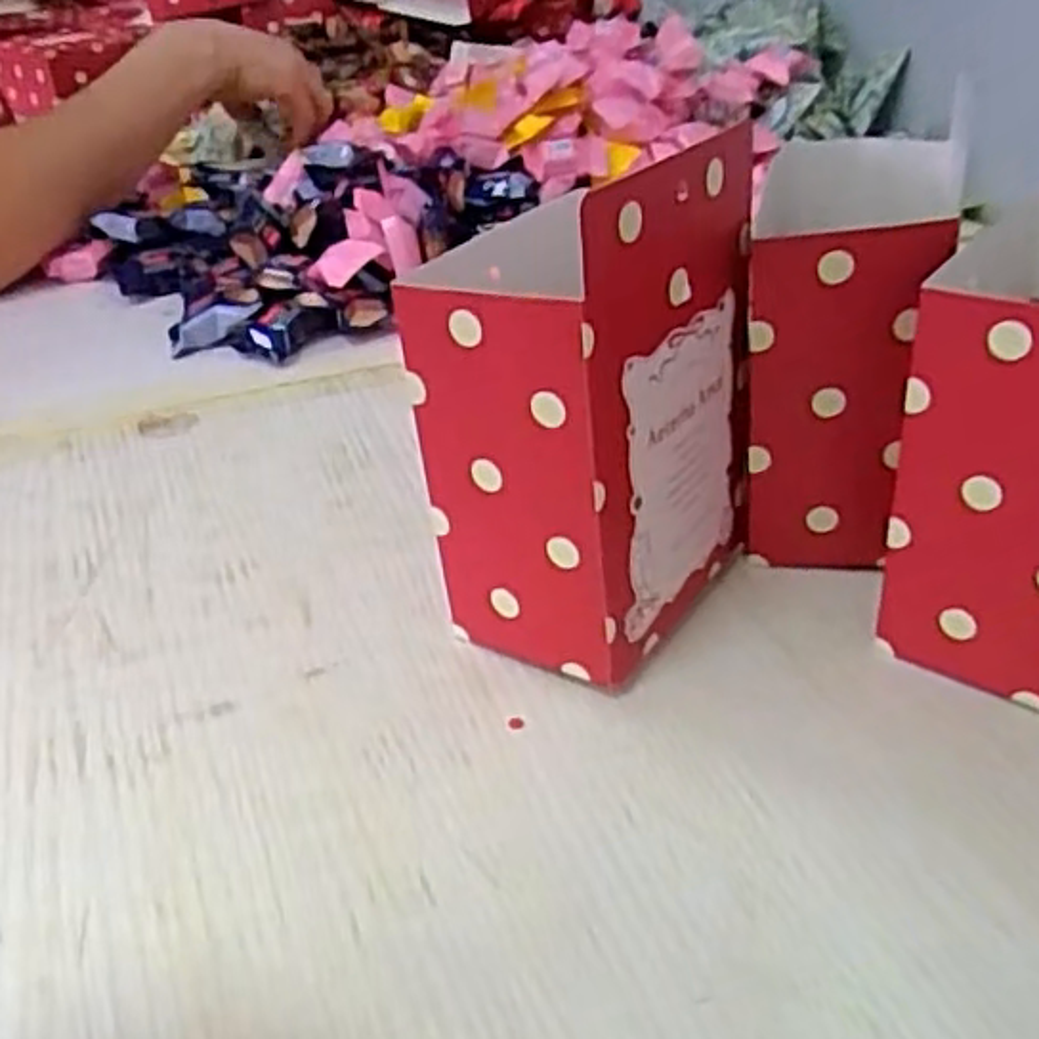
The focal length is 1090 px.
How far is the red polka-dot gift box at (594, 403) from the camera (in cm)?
33.9
